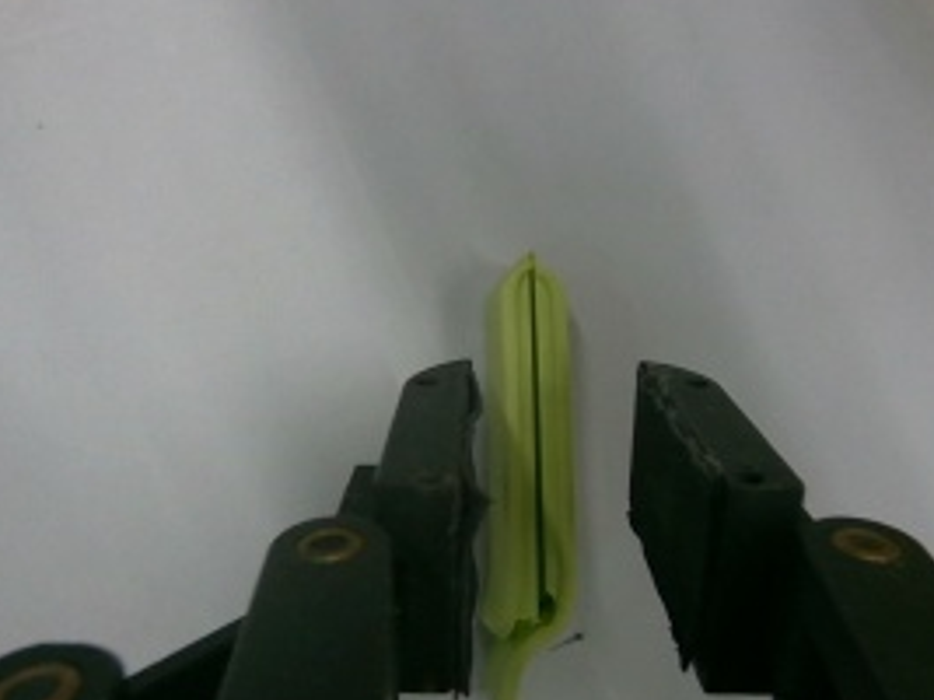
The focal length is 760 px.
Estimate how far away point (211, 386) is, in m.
0.117
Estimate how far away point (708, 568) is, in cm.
7.6
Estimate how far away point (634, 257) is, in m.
0.132
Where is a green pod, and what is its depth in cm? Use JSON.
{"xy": [533, 470], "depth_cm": 10.8}
